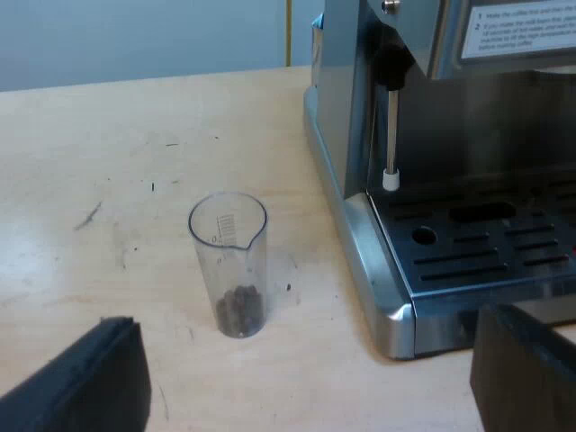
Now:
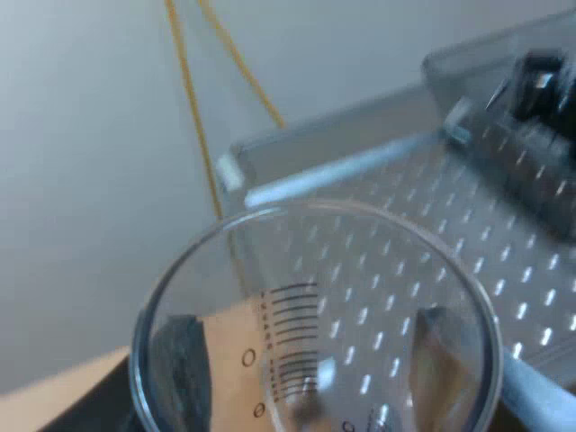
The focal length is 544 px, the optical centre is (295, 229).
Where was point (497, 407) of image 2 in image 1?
on the gripper
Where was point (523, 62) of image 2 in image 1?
out of view
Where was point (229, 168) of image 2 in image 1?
out of view
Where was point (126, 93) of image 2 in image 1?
out of view
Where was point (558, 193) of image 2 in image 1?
out of view
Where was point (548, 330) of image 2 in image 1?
out of view
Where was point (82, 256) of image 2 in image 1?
[141, 42]
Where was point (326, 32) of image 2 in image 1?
out of view
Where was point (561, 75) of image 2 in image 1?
out of view
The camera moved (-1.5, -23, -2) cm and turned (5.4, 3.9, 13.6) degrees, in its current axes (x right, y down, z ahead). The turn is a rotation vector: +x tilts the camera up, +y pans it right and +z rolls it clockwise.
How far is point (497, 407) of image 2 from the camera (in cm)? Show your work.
Match in image 1: it moves with the camera, so can't triangulate
Depth ≈ 7.8 cm
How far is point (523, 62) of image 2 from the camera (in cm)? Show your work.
Match in image 1: out of view, so can't triangulate
Depth ≈ 35.3 cm
